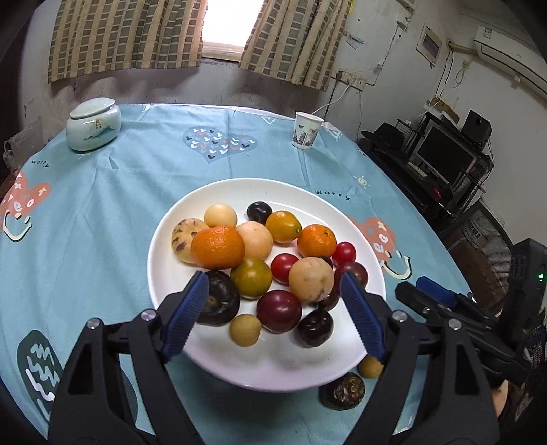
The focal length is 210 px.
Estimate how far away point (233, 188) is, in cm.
27.0
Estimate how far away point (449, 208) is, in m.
0.767
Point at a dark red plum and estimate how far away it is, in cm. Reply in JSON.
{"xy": [279, 310], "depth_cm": 15.9}
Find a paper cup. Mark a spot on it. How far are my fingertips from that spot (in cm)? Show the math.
Where the fingertips would meet: pixel (272, 272), depth ≈ 13.1 cm
Paper cup: pixel (306, 130), depth ≈ 47.1 cm
Ahead = object depth - fingertip depth = 47.1 - 13.1 = 34.0 cm
Right of the fingertips ≈ 8.0 cm
Down from the fingertips ≈ -24.3 cm
Total distance = sqrt(ahead^2 + right^2 + down^2) = sqrt(34.0^2 + 8.0^2 + (-24.3)^2) = 42.5 cm
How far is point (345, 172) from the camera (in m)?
0.461
